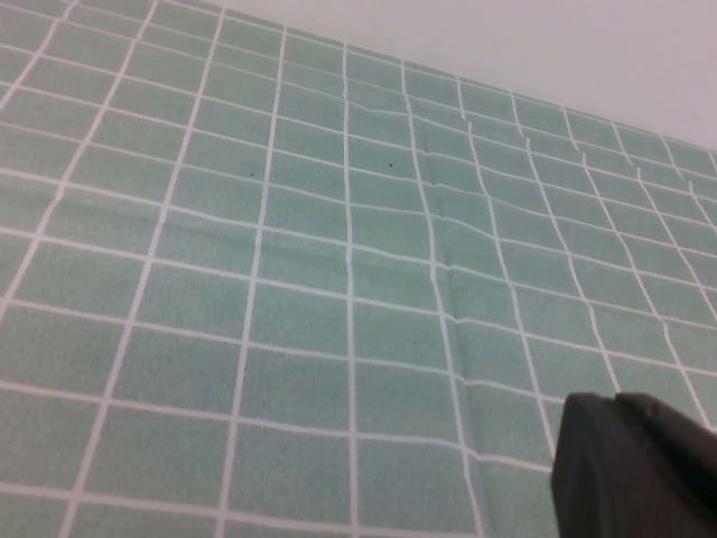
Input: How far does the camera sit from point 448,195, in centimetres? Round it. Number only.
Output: 49
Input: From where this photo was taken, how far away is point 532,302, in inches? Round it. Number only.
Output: 17
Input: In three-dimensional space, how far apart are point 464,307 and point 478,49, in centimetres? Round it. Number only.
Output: 31
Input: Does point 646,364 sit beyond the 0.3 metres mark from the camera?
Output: yes
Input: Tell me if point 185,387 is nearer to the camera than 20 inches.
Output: yes
